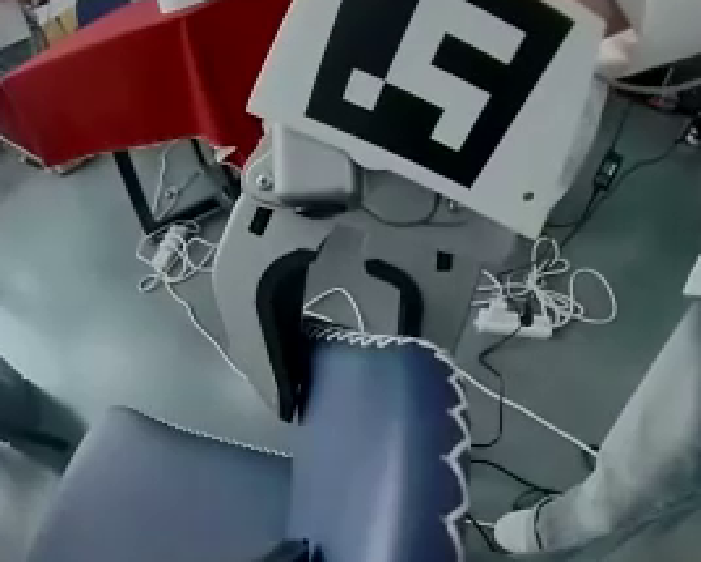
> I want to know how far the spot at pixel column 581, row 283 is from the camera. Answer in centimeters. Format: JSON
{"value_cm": 111.5}
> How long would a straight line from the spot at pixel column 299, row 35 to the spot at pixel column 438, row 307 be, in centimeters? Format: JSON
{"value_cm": 10.9}
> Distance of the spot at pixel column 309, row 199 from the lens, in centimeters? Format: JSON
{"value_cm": 13.0}
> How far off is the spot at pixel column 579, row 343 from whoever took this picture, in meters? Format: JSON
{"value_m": 0.984}
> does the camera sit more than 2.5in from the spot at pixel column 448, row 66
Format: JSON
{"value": true}
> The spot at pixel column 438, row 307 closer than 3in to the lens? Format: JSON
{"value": false}
